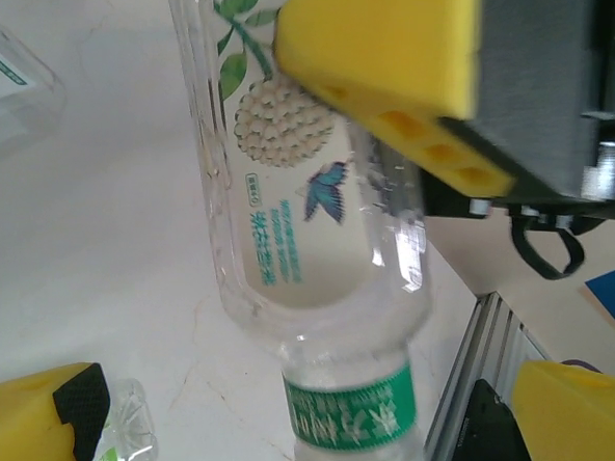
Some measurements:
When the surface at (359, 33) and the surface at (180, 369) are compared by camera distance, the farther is the surface at (180, 369).
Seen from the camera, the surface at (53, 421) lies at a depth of 3.0 inches.
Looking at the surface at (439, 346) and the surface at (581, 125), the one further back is the surface at (439, 346).
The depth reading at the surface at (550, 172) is 3.6 inches.
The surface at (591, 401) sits 2.8 inches from the camera.
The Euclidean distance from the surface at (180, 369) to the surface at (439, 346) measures 13.9 inches.
